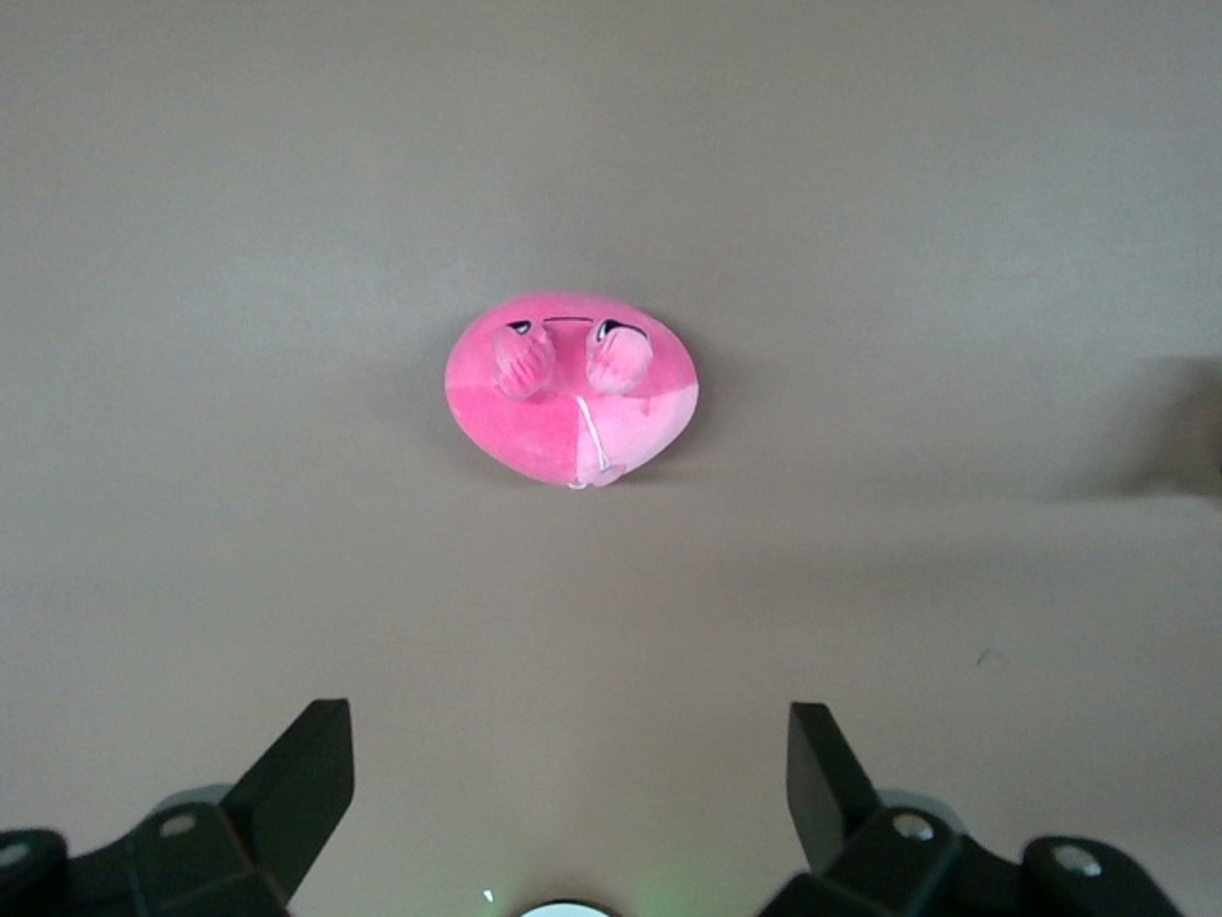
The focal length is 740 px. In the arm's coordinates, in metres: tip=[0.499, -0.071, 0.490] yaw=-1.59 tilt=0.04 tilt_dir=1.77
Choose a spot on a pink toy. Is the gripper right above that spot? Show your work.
Pink toy: at (569, 386)
Spot straight below the gripper: (625, 483)
Error right in the picture ≈ -0.033 m
Error up in the picture ≈ 0.084 m
Picture right, in the arm's axes = (cos(yaw), sin(yaw)) = (cos(-1.59), sin(-1.59)) = (-0.019, -1.000)
Picture up, in the arm's axes = (-sin(yaw), cos(yaw)) = (1.000, -0.019)
Move = error right · picture right + error up · picture up = -0.033 · (-0.019, -1.000) + 0.084 · (1.000, -0.019) = (0.085, 0.031) m
Goal = tip + move = (0.499, -0.071) + (0.085, 0.031) = (0.584, -0.040) m
Length of the move = √(0.085² + 0.031²) = 0.090 m
Lined up (within 0.02 m)? 0.090 ≥ 0.02, so no
